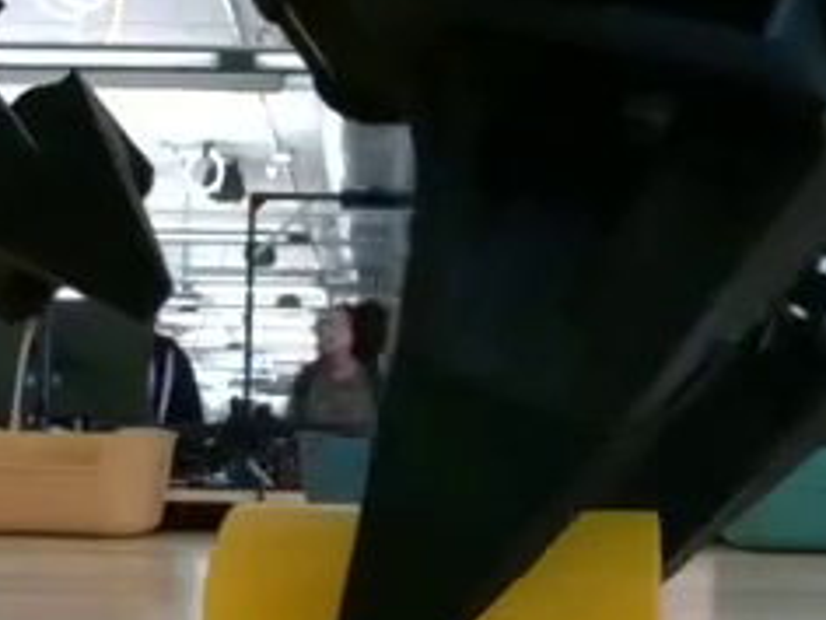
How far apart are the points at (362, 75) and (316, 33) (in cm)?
1.4
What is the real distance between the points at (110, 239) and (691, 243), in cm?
16.0
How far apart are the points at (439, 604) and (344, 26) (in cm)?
11.1
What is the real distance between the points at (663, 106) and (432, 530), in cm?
5.2
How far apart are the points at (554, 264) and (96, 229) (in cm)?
14.9
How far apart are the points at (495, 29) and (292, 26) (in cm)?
8.4
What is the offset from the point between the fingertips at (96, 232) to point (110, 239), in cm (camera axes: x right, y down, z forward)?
-0.5, -0.2, 3.1
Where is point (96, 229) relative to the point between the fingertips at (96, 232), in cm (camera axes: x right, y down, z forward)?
-0.8, -0.5, 3.4
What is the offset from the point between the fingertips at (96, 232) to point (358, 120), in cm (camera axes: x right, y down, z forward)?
5.0, -2.2, 0.3
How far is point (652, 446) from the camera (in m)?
0.187
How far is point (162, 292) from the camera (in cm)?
24.0
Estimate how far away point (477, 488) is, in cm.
12.6
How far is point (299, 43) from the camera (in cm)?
20.2
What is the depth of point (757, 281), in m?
0.122
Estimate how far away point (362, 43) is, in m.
0.201
